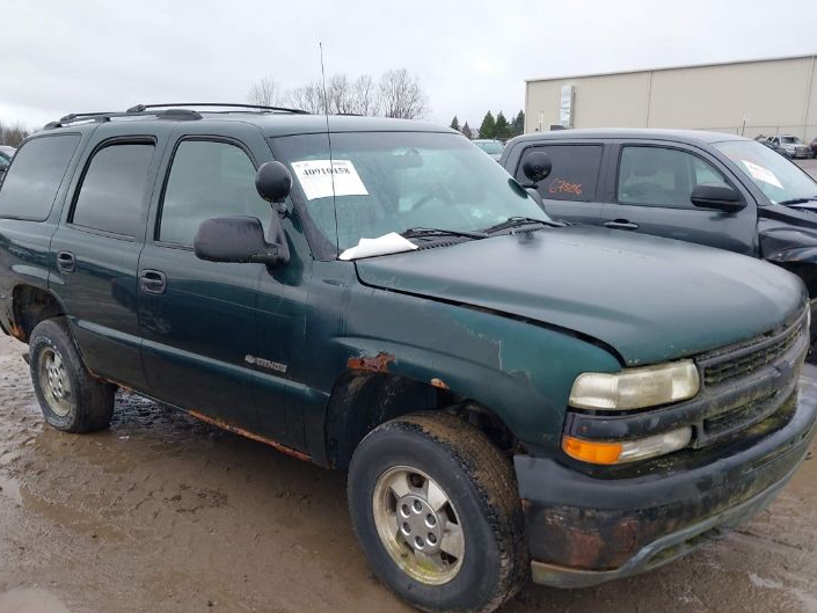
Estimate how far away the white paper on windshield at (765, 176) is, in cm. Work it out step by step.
Endpoints: (742, 160), (783, 187)
Actual span ≈ 35.9 cm
Span in pixels = sqrt((783 - 742)^2 + (187 - 160)^2) = 49 px
Focal length ≈ 750 px
Distance from the camera = focal length * actual span / span in pixels = 750 * 35.9 / 49 = 549.5 cm
